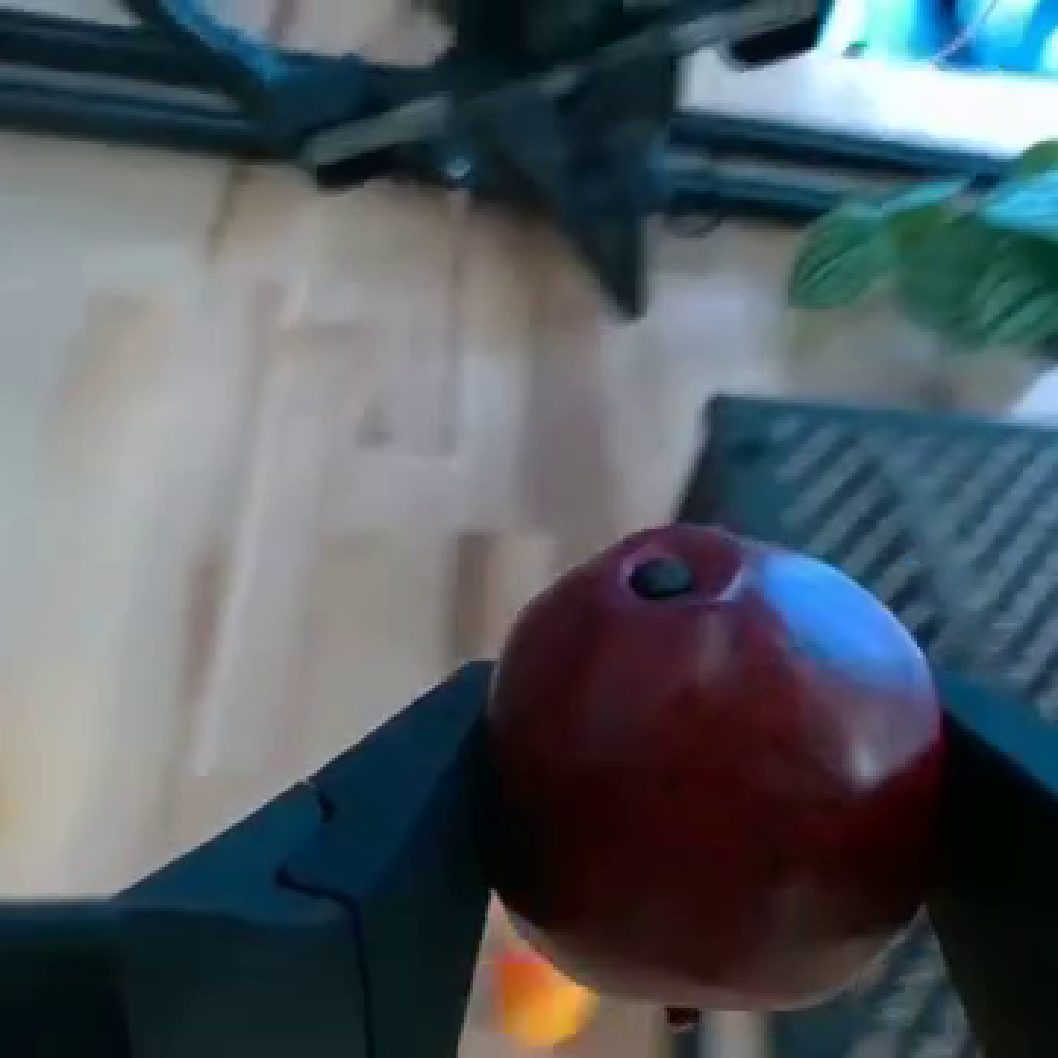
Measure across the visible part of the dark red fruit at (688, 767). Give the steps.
True size ≈ 4.0 cm
Edges: (492, 767), (938, 767)
Size in pixels = 938 − 492 = 446 px
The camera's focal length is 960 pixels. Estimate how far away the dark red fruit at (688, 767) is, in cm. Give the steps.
Distance = focal length × true size / size in pixels = 960 × 4.0 / 446 = 8.6 cm
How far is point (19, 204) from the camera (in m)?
0.47
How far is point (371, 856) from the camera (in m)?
0.06
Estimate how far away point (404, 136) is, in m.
0.32
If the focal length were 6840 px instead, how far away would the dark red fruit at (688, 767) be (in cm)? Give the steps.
Distance = focal length × true size / size in pixels = 6840 × 4.0 / 446 = 61.3 cm
